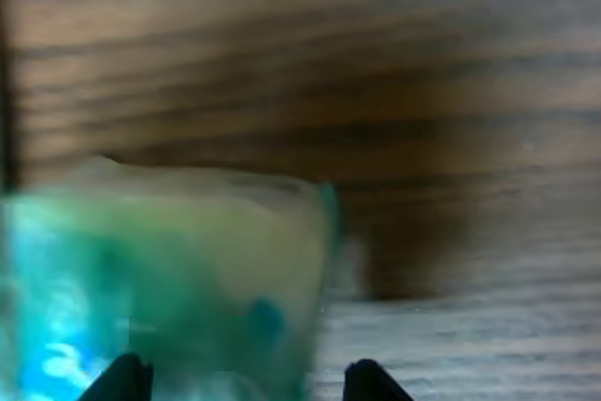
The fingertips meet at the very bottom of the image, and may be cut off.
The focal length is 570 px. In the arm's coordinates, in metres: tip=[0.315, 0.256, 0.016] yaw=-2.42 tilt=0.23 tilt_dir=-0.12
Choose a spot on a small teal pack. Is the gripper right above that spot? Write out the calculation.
Small teal pack: at (173, 307)
Spot straight below the gripper: (261, 388)
Offset right in the picture ≈ -0.014 m
Offset up in the picture ≈ 0.015 m
Picture right, in the arm's axes = (cos(yaw), sin(yaw)) = (cos(-2.42), sin(-2.42)) = (-0.751, -0.661)
Picture up, in the arm's axes = (-sin(yaw), cos(yaw)) = (0.661, -0.751)
Move = offset right · picture right + offset up · picture up = -0.014 · (-0.751, -0.661) + 0.015 · (0.661, -0.751) = (0.020, -0.002) m
Goal = tip + move = (0.315, 0.256) + (0.020, -0.002) = (0.335, 0.254) m
Length of the move = √(0.020² + (-0.002)²) = 0.02010 m
Lined up (within 0.02 m)? 0.02010 ≥ 0.02, so no
